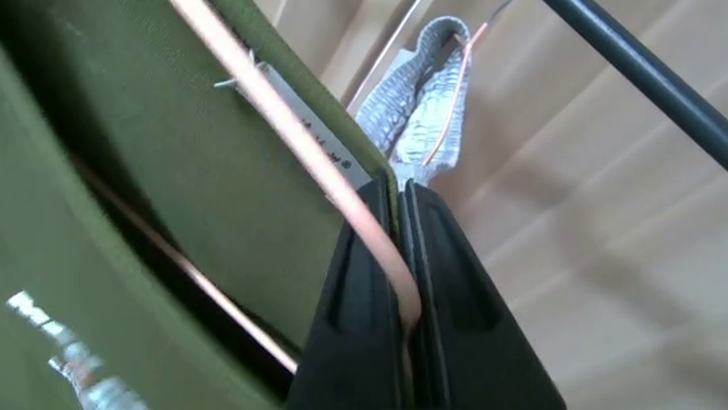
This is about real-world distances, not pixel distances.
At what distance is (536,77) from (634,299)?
36.3 centimetres

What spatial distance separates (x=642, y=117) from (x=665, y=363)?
1.308ft

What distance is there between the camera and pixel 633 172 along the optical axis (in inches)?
22.45

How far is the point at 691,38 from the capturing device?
0.470m

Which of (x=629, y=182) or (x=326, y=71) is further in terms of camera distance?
(x=326, y=71)

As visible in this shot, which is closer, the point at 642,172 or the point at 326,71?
the point at 642,172

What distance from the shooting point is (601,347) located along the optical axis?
72.0 cm

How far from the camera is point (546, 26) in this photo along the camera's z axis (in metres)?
0.548

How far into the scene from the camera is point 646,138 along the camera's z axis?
1.777ft

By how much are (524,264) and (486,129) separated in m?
0.242

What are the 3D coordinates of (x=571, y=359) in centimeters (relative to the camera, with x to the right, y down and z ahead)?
(36.6, 27.3, 76.7)

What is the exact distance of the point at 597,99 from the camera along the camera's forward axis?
0.554 meters

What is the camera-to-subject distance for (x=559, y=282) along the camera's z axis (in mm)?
711

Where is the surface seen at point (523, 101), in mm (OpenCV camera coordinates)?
(219, -143, 607)

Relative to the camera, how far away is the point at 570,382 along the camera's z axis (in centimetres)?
79.4

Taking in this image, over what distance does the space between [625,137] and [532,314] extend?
35.5 centimetres

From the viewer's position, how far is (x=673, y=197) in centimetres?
55.6

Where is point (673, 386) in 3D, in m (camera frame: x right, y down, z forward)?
(0.487, 0.286, 0.681)

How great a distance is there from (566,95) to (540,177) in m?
0.126

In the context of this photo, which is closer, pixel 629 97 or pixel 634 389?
pixel 629 97

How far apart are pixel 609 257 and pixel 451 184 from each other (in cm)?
26.4
